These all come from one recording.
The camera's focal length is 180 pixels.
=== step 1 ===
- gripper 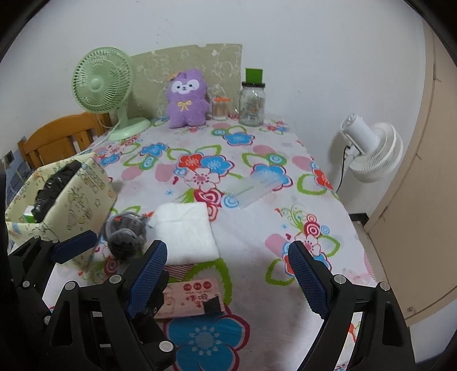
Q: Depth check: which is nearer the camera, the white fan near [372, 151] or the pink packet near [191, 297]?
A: The pink packet
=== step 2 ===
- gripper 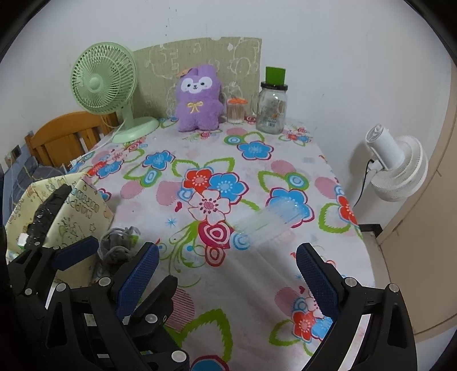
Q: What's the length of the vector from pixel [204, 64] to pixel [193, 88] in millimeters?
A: 126mm
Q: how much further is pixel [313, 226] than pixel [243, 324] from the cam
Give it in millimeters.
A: 88mm
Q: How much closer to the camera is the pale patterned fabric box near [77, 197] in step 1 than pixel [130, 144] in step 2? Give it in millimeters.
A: 274mm
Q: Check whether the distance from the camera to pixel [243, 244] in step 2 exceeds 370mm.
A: No
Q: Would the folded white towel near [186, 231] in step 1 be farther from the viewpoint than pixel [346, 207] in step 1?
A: No
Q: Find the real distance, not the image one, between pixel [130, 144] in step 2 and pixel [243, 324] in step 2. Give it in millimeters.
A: 503mm
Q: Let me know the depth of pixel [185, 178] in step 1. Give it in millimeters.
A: 316mm
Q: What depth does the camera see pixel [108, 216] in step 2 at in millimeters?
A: 231mm
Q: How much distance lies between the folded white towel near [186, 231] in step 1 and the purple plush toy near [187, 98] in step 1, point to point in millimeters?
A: 440mm
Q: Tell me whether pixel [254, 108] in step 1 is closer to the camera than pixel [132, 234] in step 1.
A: No
